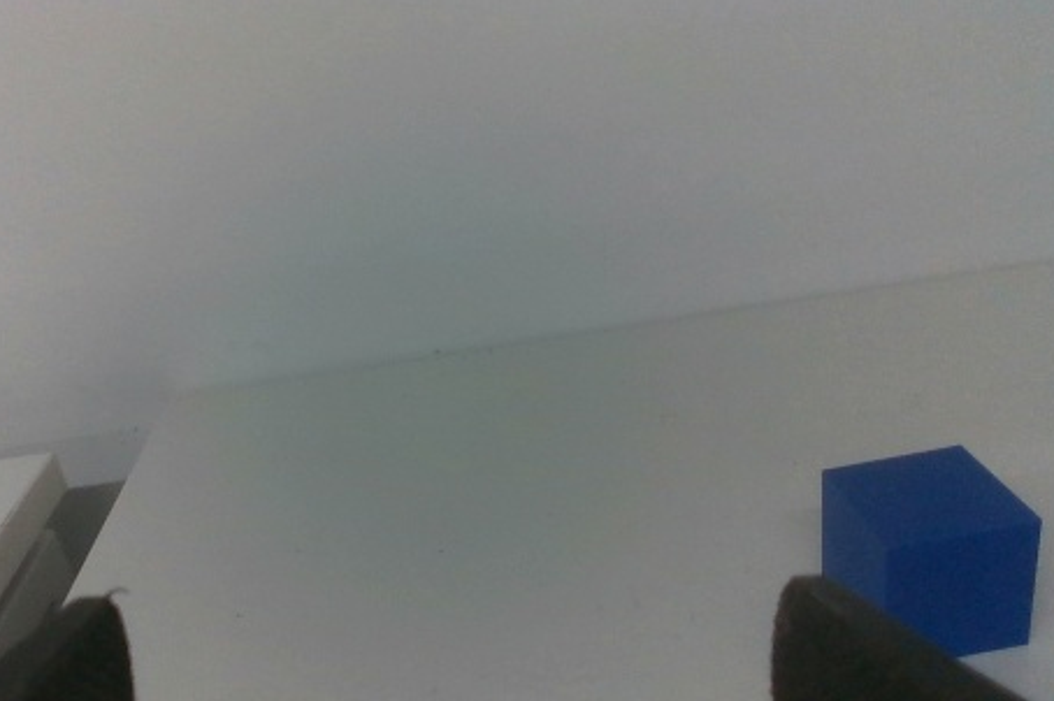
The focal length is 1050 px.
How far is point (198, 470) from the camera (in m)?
0.568
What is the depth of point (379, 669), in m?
0.401
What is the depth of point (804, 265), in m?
0.623
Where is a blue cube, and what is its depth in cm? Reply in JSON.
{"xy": [932, 546], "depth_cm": 33.4}
